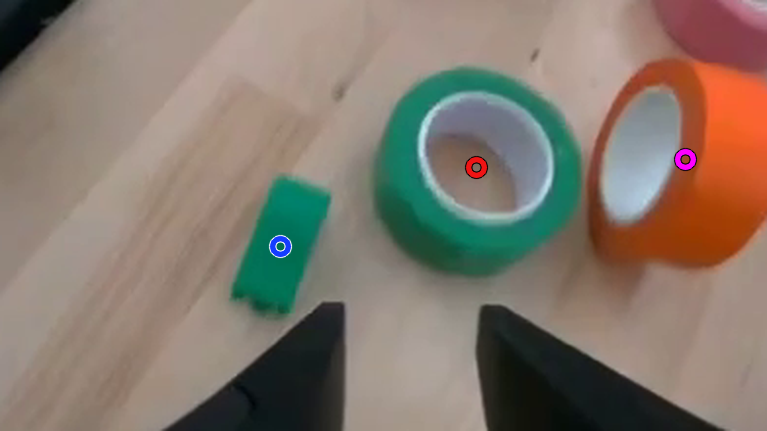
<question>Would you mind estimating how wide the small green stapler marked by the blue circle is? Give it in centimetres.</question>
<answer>about 1.7 cm</answer>
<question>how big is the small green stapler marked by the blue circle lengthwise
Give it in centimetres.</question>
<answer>about 3.8 cm</answer>
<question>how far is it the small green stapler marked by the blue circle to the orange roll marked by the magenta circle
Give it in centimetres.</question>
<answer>about 11.1 cm</answer>
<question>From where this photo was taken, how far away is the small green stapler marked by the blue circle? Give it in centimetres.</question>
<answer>about 17.8 cm</answer>
